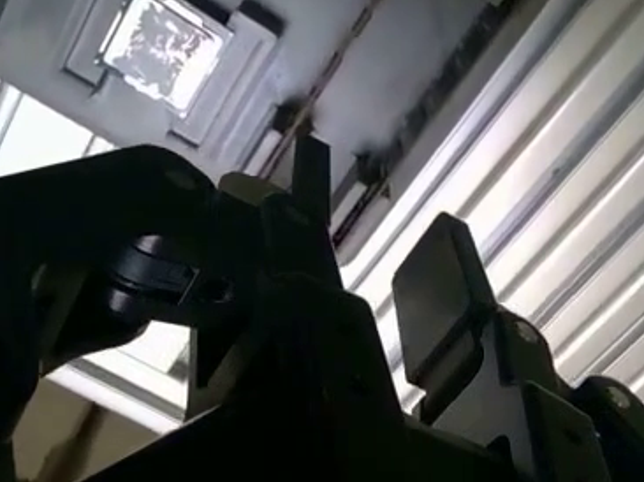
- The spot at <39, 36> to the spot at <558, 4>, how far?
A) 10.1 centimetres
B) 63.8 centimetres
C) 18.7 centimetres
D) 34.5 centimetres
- C)
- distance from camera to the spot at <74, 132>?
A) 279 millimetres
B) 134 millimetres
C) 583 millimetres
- A)
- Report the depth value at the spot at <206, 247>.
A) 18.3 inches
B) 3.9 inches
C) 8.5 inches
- B)
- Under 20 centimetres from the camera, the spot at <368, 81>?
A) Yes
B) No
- B)
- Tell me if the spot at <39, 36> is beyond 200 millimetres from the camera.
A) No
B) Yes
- B)
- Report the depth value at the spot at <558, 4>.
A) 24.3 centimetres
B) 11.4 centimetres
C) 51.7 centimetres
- A)
